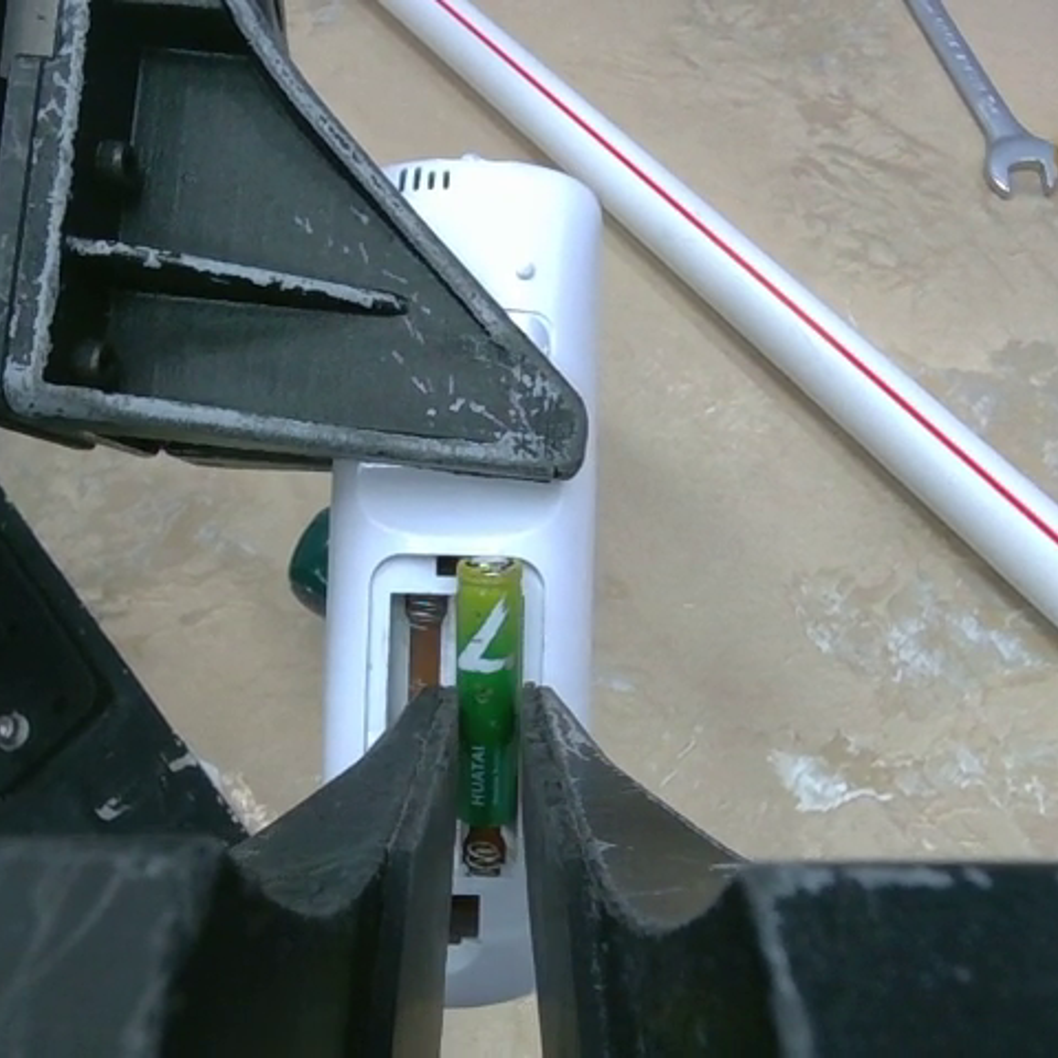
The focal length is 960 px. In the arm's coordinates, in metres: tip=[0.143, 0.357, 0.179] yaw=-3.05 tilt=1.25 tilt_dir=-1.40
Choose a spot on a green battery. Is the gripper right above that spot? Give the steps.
Green battery: pixel (490, 578)
Going straight down, the gripper lands at: (486, 711)
Error right in the image ≈ 0.003 m
Error up in the image ≈ 0.019 m
Image right, in the arm's axes = (cos(yaw), sin(yaw)) = (cos(-3.05), sin(-3.05)) = (-0.996, -0.091)
Image up, in the arm's axes = (-sin(yaw), cos(yaw)) = (0.091, -0.996)
Move = error right × image right + error up × image up = 0.003 × (-0.996, -0.091) + 0.019 × (0.091, -0.996) = (-0.001, -0.019) m
Goal = tip + move = (0.143, 0.357) + (-0.001, -0.019) = (0.142, 0.338) m
Distance to move = √((-0.001)² + (-0.019)²) = 0.019 m
Lined up (within 0.02 m)? 0.019 < 0.02, so yes
